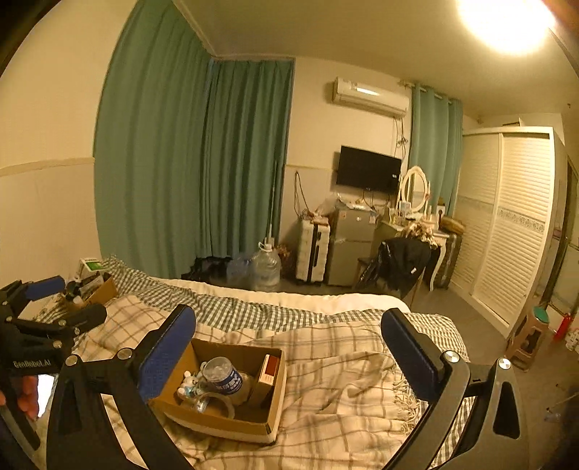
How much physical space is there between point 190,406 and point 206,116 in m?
2.543

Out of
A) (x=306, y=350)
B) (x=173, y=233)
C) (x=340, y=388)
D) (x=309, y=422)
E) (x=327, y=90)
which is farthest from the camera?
(x=327, y=90)

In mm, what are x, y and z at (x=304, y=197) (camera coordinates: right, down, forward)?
(160, -481, 2378)

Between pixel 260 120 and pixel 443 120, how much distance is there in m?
2.256

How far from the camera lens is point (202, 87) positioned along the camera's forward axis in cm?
181.8

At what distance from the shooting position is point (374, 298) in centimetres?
92.2

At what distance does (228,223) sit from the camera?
8.180 ft

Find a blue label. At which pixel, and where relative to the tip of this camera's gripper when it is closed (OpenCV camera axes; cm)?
(230,384), offset (-11.2, 23.2, 22.2)

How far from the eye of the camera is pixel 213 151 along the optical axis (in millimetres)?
2223

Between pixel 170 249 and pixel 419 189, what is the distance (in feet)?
8.864

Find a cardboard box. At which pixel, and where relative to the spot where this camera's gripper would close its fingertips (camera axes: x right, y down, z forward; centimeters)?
(277, 394), offset (-2.2, 22.7, 19.3)

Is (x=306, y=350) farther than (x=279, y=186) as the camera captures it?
No

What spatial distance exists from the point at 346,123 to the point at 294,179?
2.835 ft

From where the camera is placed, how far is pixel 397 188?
227.6cm

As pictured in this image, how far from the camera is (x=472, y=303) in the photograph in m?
1.808

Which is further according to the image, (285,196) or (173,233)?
(285,196)

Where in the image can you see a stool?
(530, 336)

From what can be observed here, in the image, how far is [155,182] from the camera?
137.7cm

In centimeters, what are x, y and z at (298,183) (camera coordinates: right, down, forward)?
(9.7, -63.7, 234.0)

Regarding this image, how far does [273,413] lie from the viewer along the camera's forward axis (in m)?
0.286
